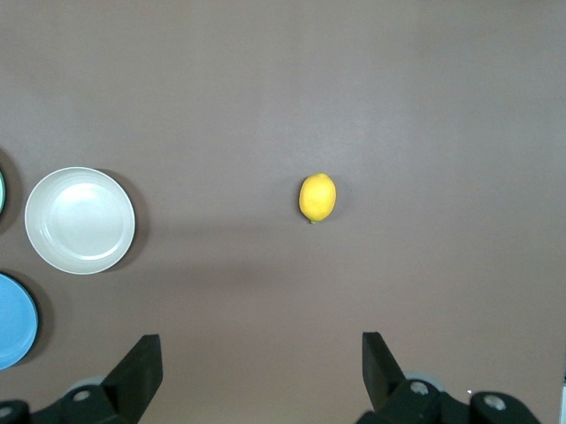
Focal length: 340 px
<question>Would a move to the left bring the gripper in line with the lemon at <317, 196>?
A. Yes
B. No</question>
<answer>B.</answer>
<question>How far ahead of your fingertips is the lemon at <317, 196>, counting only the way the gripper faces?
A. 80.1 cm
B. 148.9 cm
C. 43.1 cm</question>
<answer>C.</answer>
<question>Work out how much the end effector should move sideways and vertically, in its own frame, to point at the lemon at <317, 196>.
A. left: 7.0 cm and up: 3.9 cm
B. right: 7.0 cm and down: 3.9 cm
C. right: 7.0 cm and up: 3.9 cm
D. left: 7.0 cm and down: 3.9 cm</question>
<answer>C.</answer>
